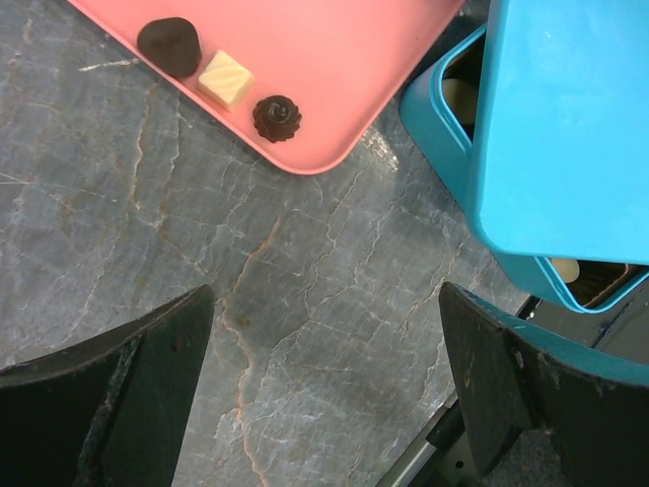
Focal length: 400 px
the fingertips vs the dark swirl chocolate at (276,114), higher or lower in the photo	lower
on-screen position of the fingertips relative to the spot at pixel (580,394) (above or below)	above
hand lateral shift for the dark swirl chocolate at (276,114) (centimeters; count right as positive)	-3
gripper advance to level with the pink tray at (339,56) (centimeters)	18
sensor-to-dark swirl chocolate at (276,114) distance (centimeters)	24
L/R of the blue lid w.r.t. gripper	right
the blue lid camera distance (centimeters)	21
